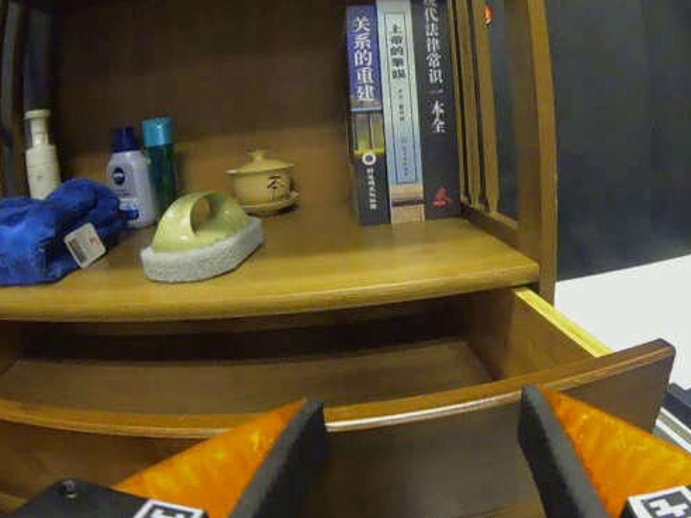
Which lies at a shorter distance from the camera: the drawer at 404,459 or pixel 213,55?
drawer at 404,459
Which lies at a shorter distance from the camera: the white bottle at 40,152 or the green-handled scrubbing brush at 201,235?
green-handled scrubbing brush
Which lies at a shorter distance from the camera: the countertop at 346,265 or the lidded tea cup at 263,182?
countertop
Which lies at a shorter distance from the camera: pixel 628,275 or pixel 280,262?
pixel 280,262
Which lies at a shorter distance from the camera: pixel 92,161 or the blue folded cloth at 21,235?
blue folded cloth at 21,235
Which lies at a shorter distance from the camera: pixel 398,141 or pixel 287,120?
pixel 398,141
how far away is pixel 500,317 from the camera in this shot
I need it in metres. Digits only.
0.319
